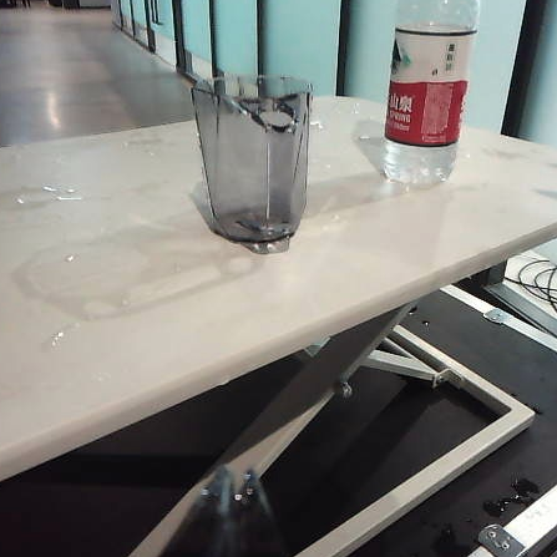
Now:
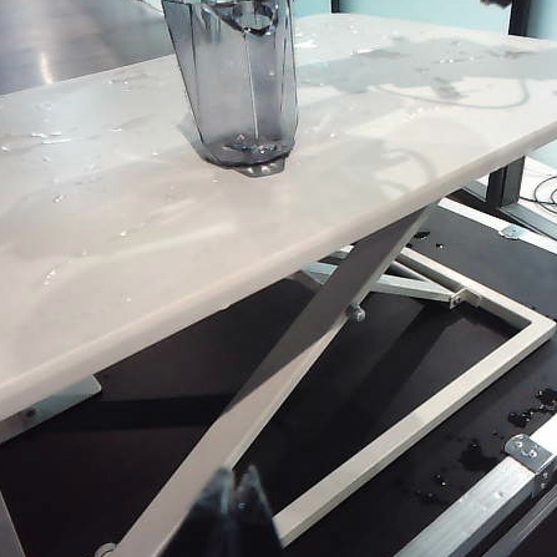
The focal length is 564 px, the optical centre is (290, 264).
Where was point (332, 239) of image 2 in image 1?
[330, 325]
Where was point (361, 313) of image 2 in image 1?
[348, 389]
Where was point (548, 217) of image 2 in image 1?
[532, 300]
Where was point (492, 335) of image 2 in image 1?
[472, 419]
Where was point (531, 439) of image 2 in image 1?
[504, 530]
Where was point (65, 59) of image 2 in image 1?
[74, 101]
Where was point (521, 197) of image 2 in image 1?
[506, 278]
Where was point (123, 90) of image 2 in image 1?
[138, 152]
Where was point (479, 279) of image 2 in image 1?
[462, 361]
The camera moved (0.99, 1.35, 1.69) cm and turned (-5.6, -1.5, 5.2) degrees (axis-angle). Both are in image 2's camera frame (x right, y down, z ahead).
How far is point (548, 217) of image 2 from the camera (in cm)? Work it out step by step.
Same point in image 1: (532, 300)
Lens distortion: small
With the camera's turn undone = (532, 300) rotated by (5.6, 1.5, -5.2) degrees = (550, 222)
Parallax in y = 222 - 217 = 5 px, too small to triangulate
Depth by eye: about 174.9 cm
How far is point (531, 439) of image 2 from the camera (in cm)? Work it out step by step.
Same point in image 1: (504, 530)
Lens distortion: small
With the camera's turn undone = (504, 530) rotated by (5.6, 1.5, -5.2) degrees = (533, 448)
Parallax in y = 448 - 439 = 9 px, too small to triangulate
Depth by eye: about 55.6 cm
